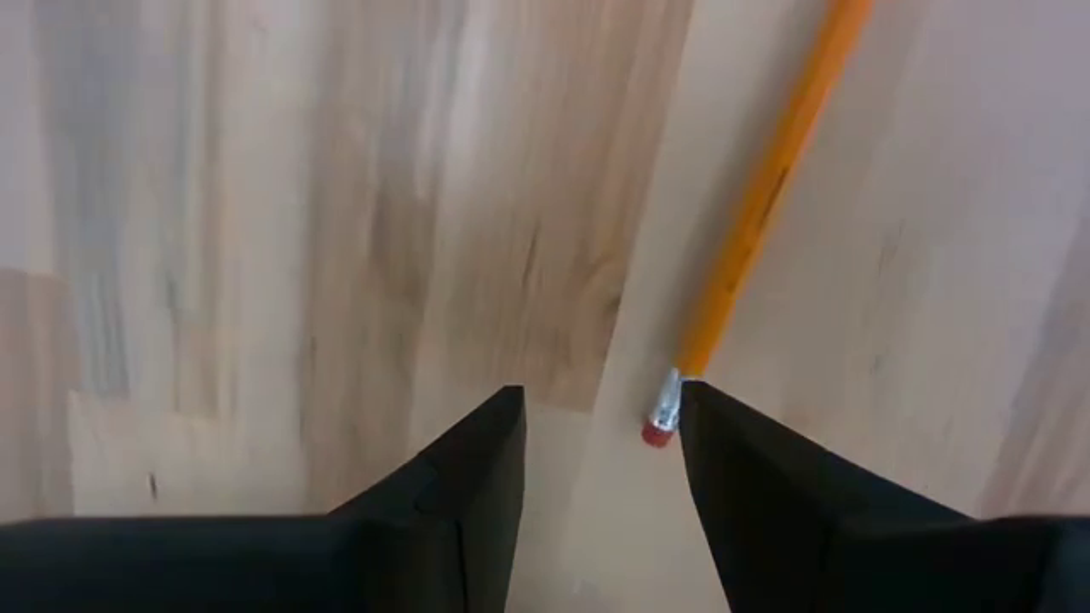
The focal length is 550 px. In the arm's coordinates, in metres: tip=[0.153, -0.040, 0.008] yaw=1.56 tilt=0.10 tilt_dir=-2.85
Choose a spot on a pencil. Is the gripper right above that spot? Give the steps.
Pencil: at (758, 211)
Going straight down, the gripper lands at: (595, 363)
Error right in the picture ≈ 0.034 m
Error up in the picture ≈ 0.037 m
Picture right, in the arm's axes = (cos(yaw), sin(yaw)) = (cos(1.56), sin(1.56)) = (0.011, 1.000)
Picture up, in the arm's axes = (-sin(yaw), cos(yaw)) = (-1.000, 0.011)
Move = error right × picture right + error up × picture up = 0.034 × (0.011, 1.000) + 0.037 × (-1.000, 0.011) = (-0.037, 0.034) m
New position = tip + move = (0.153, -0.040) + (-0.037, 0.034) = (0.116, -0.006) m
Distance to move = √((-0.037)² + 0.034²) = 0.050 m
Lined up (within 0.02 m)? 0.050 ≥ 0.02, so no
